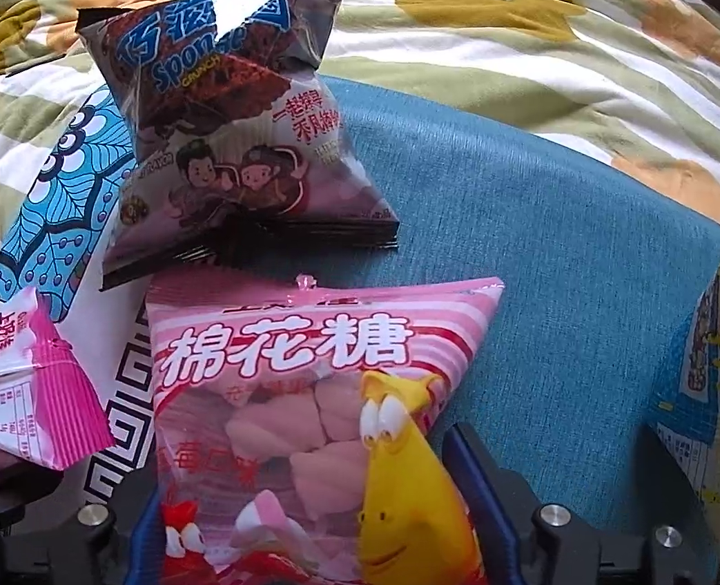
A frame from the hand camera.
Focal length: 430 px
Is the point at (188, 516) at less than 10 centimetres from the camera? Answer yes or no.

Yes.

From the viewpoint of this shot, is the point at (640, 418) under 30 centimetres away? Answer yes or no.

Yes.

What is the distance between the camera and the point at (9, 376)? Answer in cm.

That's 9.8 centimetres.

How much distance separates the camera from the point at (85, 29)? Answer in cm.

Looks like 11.1 centimetres.

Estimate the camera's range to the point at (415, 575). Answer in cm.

Approximately 7.3 centimetres.

